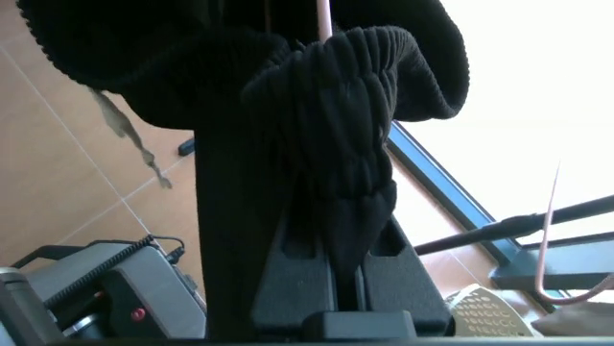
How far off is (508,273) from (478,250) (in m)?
0.135

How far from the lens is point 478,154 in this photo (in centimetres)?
133.6

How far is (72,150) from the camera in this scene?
1.102m

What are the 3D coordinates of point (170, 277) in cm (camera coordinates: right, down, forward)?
(-35.6, 27.3, 81.3)

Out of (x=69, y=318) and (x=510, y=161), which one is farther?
(x=510, y=161)

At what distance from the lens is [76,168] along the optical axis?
1085mm

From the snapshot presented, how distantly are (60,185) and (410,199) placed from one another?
1300mm

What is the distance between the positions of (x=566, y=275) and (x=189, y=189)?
1352 millimetres

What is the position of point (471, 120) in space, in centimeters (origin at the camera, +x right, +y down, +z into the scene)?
(68.4, -21.7, 126.8)

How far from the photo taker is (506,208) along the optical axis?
1356mm

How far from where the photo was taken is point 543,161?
116.0cm

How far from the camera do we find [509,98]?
1106mm

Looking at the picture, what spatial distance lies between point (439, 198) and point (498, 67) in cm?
54.4

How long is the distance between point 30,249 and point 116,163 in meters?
0.364

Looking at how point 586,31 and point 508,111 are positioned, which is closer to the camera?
point 586,31

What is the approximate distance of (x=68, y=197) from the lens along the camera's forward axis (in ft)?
3.437

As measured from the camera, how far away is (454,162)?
137.6 cm

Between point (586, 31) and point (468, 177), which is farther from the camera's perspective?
point (468, 177)

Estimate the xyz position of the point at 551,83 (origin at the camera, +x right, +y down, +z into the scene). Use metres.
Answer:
(0.785, -0.288, 0.979)

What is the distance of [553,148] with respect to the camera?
1.105 meters

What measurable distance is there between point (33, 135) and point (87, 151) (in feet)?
0.641
